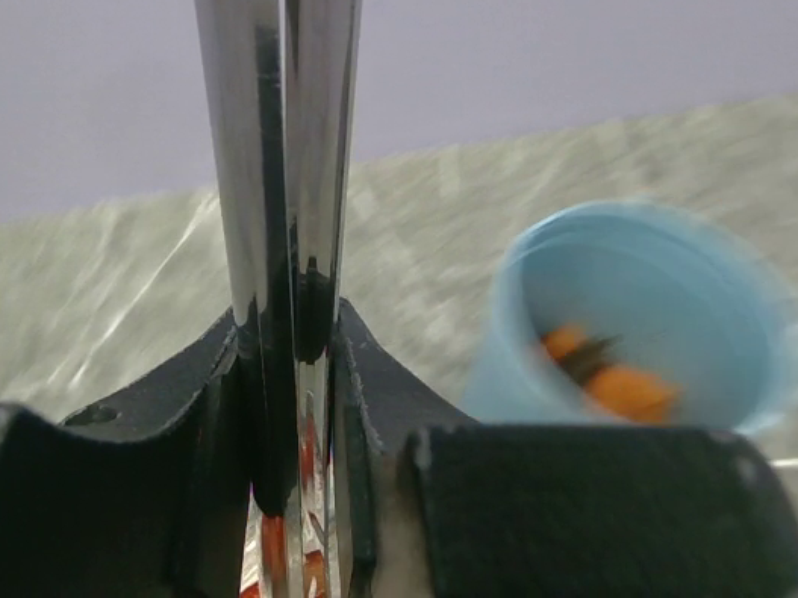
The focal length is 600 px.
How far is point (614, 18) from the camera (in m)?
0.450
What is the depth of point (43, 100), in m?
0.408
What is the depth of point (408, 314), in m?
0.402
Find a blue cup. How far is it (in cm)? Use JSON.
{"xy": [641, 273], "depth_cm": 27.4}
